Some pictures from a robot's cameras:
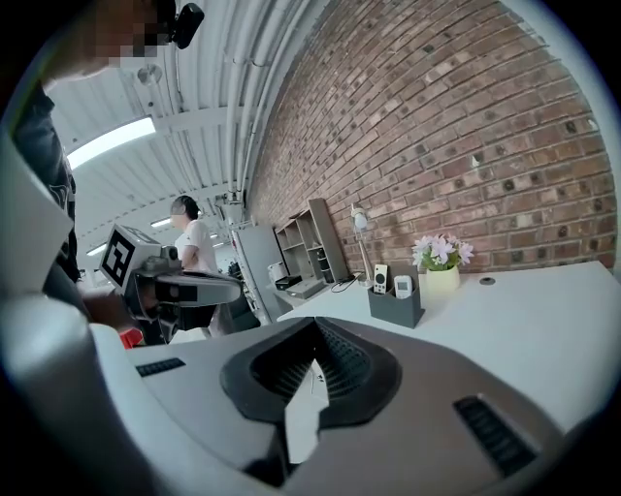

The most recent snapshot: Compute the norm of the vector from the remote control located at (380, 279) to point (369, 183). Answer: Around 50.7 centimeters
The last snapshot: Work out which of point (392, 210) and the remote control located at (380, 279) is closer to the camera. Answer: The remote control located at (380, 279)
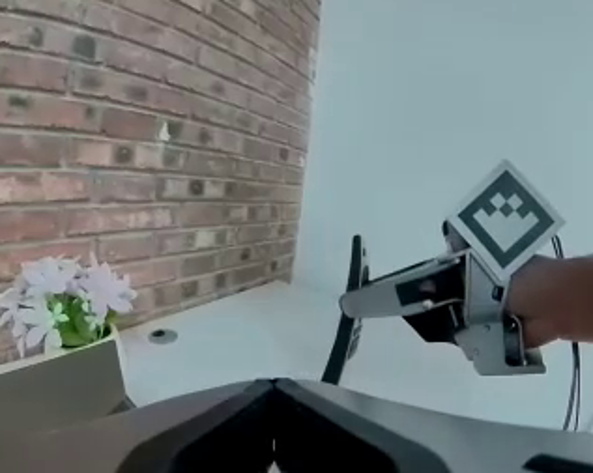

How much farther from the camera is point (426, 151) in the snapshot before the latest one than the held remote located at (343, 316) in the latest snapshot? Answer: 15.8 centimeters
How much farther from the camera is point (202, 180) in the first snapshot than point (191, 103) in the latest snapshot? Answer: 191.5 centimeters
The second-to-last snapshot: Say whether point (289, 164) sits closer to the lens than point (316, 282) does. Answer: No
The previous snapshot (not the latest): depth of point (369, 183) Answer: Around 69.9 centimeters
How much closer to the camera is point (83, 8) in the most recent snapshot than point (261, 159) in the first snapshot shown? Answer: 155.2 centimeters
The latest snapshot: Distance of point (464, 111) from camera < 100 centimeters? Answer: Yes
